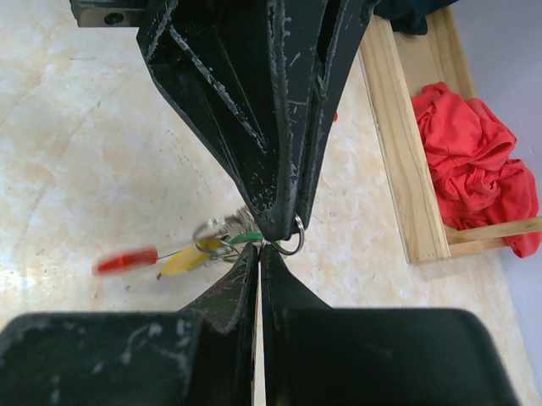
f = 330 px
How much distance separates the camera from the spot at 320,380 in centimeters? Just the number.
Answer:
3.0
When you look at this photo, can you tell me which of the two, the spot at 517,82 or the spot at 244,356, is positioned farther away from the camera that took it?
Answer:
spot at 517,82
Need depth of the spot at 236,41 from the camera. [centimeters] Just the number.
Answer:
9.9
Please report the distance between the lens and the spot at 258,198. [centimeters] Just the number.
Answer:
12.0
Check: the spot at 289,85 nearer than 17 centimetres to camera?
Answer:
Yes
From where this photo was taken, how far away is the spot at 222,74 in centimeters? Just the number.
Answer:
10.5
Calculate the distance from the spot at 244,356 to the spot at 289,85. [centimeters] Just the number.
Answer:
6.7
